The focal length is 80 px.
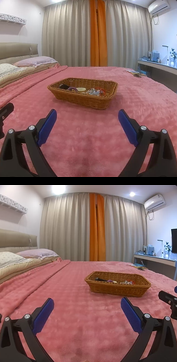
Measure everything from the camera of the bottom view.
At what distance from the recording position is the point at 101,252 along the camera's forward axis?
208.0 cm

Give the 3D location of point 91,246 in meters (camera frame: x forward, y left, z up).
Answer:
(2.035, -0.074, 0.672)

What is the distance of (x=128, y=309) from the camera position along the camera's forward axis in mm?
84

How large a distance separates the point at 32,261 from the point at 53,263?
1.392 ft

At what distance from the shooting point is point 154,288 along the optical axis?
0.366m

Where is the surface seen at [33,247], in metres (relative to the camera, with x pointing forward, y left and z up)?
(1.385, 1.105, 0.528)

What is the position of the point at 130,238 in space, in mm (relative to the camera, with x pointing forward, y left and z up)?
(1992, -1158, 987)

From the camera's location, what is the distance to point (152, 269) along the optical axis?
1777mm

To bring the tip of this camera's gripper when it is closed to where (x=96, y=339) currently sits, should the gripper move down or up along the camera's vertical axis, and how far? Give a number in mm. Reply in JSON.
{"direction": "down", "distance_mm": 104}

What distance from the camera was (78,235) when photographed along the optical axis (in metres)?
1.950

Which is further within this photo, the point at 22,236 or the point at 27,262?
the point at 22,236

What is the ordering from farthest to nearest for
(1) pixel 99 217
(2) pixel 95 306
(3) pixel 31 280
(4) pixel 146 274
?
(1) pixel 99 217 > (4) pixel 146 274 > (3) pixel 31 280 > (2) pixel 95 306

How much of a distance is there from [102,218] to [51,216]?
4.554 ft

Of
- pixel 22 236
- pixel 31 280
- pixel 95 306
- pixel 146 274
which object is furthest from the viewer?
pixel 22 236

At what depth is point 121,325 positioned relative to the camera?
0.573 ft

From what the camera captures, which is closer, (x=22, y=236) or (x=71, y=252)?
(x=22, y=236)

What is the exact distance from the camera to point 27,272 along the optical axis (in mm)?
519

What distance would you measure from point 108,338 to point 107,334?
0.013m

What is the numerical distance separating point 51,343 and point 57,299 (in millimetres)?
187

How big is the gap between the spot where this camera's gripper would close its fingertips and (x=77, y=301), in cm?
17.8

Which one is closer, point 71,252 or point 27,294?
point 27,294

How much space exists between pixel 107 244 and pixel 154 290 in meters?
1.936

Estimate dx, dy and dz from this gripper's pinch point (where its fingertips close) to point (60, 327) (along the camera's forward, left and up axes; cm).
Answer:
(3.9, 6.9, -9.7)

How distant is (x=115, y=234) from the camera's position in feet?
6.573

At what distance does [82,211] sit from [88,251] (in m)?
1.137

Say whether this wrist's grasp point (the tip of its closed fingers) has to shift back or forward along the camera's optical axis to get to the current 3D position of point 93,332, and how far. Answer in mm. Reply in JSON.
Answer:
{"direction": "forward", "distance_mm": 31}

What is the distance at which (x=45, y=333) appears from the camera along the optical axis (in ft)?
0.456
